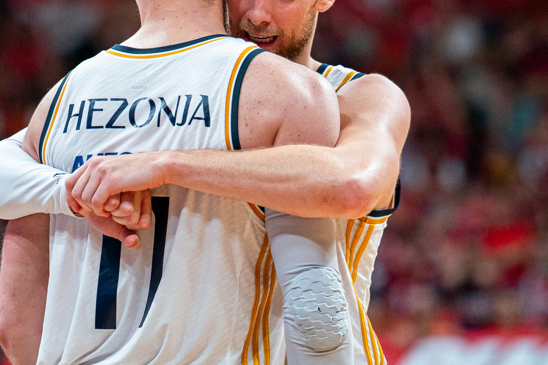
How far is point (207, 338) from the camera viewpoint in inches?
112

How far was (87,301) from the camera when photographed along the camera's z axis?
2931 mm

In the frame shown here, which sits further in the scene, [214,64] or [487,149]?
[487,149]

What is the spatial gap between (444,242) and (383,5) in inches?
187

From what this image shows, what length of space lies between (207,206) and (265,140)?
22cm

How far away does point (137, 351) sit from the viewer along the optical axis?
2.84m

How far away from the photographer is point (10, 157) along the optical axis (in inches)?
122

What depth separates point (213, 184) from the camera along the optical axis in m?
2.75

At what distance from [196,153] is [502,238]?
32.0ft

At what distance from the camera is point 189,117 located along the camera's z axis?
2872 millimetres

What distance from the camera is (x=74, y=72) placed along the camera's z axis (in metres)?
3.03

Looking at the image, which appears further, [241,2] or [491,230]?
[491,230]

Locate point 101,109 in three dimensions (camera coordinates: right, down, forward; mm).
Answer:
(-447, -190, 2943)

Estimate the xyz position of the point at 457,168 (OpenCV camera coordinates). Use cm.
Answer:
(215, -17, 1356)

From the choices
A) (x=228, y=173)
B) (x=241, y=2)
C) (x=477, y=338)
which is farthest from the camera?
(x=477, y=338)

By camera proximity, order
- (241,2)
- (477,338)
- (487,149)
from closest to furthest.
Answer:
(241,2), (477,338), (487,149)

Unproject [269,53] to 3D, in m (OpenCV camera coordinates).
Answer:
(-0.01, -0.33, 2.89)

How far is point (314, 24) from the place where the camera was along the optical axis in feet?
11.5

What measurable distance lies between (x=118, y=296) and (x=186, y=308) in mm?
187

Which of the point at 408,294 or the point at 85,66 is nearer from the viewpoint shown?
the point at 85,66

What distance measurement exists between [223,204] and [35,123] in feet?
2.11

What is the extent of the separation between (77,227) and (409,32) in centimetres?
1257

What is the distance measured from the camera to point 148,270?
9.48 ft
